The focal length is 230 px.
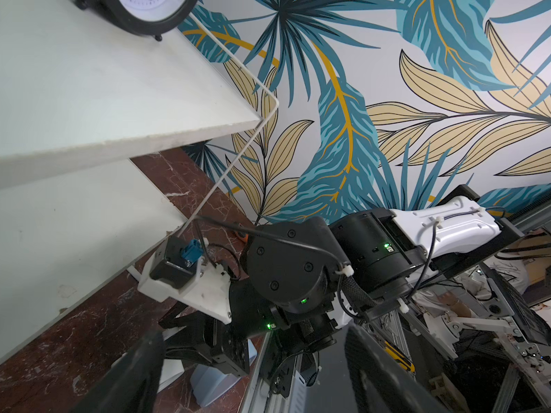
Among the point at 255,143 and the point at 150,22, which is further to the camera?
the point at 255,143

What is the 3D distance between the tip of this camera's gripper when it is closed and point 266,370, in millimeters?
441

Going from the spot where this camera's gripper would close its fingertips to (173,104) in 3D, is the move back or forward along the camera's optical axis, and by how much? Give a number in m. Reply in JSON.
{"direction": "forward", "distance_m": 0.037}

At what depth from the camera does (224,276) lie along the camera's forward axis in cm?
26.0

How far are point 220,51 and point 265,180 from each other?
1.240 ft

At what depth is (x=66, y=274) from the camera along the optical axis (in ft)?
0.60

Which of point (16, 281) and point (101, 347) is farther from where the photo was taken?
point (101, 347)

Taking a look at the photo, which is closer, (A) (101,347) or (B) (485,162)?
(A) (101,347)

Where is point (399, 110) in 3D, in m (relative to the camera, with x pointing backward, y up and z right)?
(-0.605, 0.224, 0.304)

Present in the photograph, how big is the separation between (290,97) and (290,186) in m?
0.24

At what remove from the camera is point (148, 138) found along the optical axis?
3.82 inches

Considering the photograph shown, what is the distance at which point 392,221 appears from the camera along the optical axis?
0.873ft

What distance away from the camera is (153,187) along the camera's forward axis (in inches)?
12.46

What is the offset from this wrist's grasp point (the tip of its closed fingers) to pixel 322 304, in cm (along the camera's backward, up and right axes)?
(-11.5, -3.1, 5.0)

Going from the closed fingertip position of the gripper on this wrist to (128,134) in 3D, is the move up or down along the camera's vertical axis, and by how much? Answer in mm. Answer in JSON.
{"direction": "up", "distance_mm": 77}

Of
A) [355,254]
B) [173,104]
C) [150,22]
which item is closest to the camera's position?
[173,104]

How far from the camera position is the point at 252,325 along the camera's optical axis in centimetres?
23.2

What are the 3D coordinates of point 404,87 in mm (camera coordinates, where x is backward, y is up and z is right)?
(-587, 268, 306)

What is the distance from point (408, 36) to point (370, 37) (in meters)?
0.08

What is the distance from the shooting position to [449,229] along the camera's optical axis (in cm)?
29.5

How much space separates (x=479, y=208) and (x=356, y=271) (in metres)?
0.24

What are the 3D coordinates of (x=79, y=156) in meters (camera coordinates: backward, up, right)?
(-0.069, 0.015, -0.064)

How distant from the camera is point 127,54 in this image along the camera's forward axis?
0.426ft

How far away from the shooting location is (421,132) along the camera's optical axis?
61.1 cm

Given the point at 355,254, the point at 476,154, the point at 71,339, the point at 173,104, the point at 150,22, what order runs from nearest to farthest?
the point at 173,104
the point at 150,22
the point at 355,254
the point at 71,339
the point at 476,154

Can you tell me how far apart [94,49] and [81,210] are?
181mm

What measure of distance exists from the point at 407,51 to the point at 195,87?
58.8 cm
